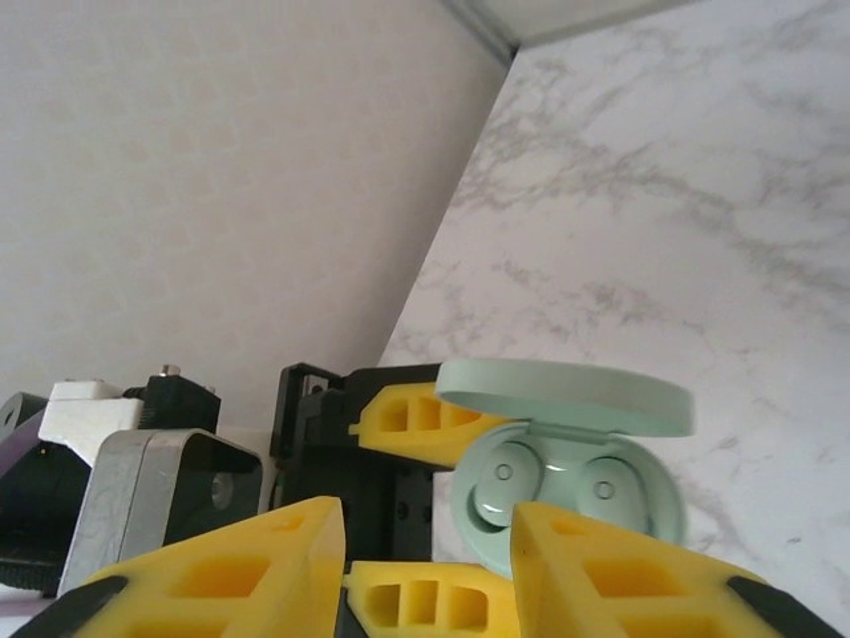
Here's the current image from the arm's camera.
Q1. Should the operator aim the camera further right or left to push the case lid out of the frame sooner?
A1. left

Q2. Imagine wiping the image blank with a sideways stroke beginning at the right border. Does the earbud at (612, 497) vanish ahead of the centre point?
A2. yes

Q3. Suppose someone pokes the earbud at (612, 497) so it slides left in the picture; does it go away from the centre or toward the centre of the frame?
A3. toward the centre

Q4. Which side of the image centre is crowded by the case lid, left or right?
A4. right

